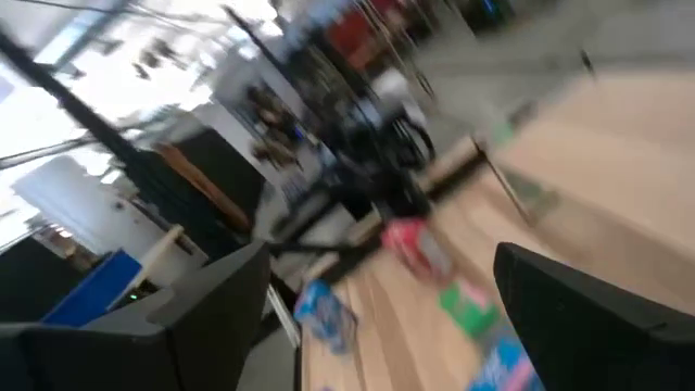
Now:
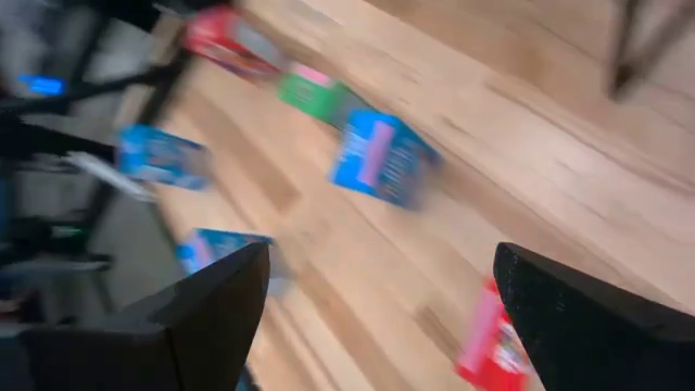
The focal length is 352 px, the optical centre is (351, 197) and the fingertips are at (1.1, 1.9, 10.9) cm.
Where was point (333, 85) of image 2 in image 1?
[489, 308]
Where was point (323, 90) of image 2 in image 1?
[478, 310]
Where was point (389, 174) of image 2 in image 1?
out of view
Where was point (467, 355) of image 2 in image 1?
out of view
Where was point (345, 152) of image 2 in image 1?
[486, 374]
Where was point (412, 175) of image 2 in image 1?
out of view
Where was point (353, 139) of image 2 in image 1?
[496, 361]
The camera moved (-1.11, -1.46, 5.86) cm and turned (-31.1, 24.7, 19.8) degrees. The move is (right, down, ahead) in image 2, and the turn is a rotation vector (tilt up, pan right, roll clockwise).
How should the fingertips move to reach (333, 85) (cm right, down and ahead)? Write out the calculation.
In image 1: (489, 308)
Lens distortion: small
Corrected for the turn = (489, 308) rotated by (31.1, -24.7, -19.8) degrees = (325, 87)
Disparity in x = 325 − 333 = -8 px, too small to triangulate
Estimated depth ≈ 34.0 cm
Right of the camera = (x − centre x) × depth / focal length = (333 − 351) × 34.0 / 352 = -1.7 cm
Down from the camera = (y − centre y) × depth / focal length = (85 − 197) × 34.0 / 352 = -10.8 cm
From the fingertips = (right, down, depth) − fingertips = (-1.7, -10.8, 34.0) − (1.1, 1.9, 10.9) = (-2.8, -12.7, 23.1) cm
Between the fingers? no
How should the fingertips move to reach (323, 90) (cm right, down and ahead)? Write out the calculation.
In image 1: (478, 310)
Lens distortion: small
Corrected for the turn = (478, 310) rotated by (31.1, -24.7, -19.8) degrees = (316, 93)
Disparity in x = 316 − 323 = -7 px, too small to triangulate
Estimated depth ≈ 34.3 cm
Right of the camera = (x − centre x) × depth / focal length = (323 − 351) × 34.3 / 352 = -2.7 cm
Down from the camera = (y − centre y) × depth / focal length = (90 − 197) × 34.3 / 352 = -10.4 cm
From the fingertips = (right, down, depth) − fingertips = (-2.7, -10.4, 34.3) − (1.1, 1.9, 10.9) = (-3.8, -12.3, 23.4) cm
Between the fingers? no
